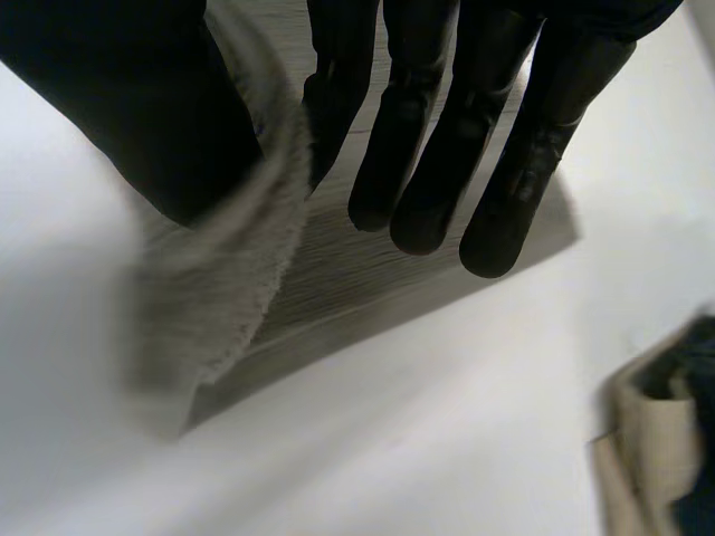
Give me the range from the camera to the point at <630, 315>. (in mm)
The point at <630, 315> appears at a camera distance of 326 millimeters.
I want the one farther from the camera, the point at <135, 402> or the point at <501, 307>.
Between the point at <501, 307> and the point at <135, 402>, the one that lies farther from the camera is the point at <501, 307>.
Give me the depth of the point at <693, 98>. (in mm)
The camera is separated from the point at <693, 98> by 487 millimeters.
